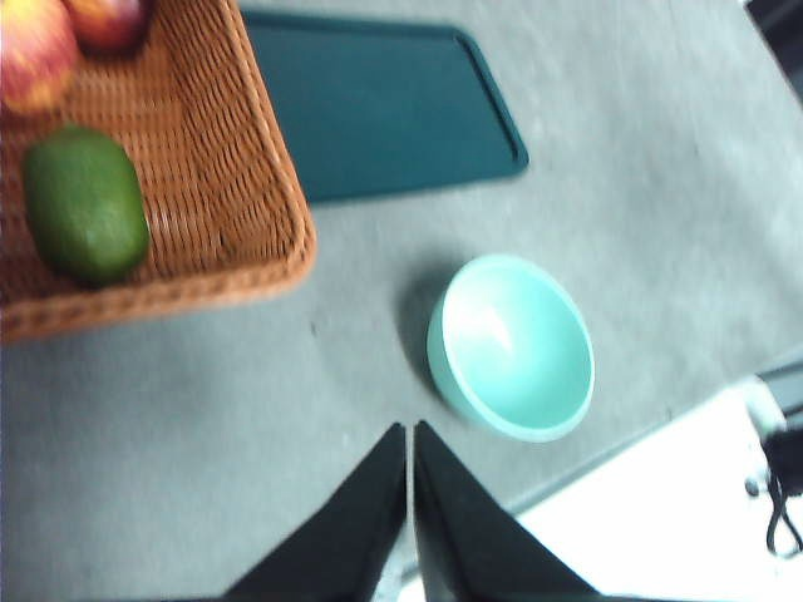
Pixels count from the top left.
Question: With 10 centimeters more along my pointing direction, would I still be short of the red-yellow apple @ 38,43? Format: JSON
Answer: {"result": true}

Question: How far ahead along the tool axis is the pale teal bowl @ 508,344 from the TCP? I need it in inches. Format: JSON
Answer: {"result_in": 11.4}

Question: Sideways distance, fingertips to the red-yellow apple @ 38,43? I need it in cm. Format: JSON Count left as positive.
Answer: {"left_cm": 17.7}

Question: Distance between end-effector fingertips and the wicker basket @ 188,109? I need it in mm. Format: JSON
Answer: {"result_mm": 315}

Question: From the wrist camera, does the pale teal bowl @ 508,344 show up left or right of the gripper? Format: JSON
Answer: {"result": "right"}

